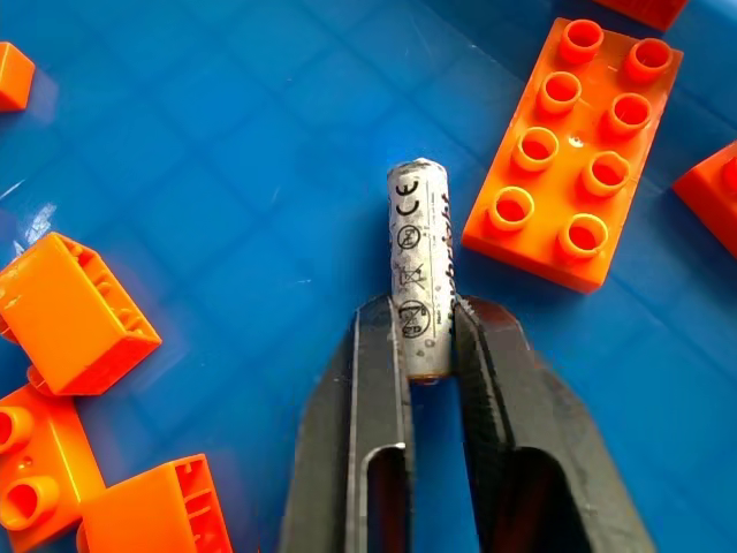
(1) Please tell me the depth of the silver-grey battery at pixel (419, 259) as seen from the camera. (Unit: centimeters)
Solution: Somewhere near 9.3 cm.
(2) Please tell me the depth of the spot at (399, 28) as seen from the camera. (Unit: centimeters)
Solution: Somewhere near 13.2 cm.
(3) Please tell me the depth of the spot at (665, 282) as seen from the camera. (Unit: centimeters)
Solution: Somewhere near 10.6 cm.
